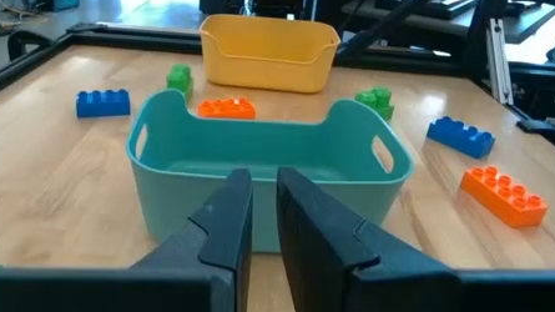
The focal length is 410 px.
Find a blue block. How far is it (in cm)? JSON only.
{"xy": [459, 136], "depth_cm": 46.4}
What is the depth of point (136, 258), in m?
0.293
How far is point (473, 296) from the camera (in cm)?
3.5
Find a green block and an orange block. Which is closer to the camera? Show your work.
Green block: pixel (178, 79), depth ≈ 54.7 cm
Orange block: pixel (519, 207), depth ≈ 34.4 cm
Compare the depths: 34.4 < 54.7
Answer: orange block
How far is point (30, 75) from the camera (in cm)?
59.8
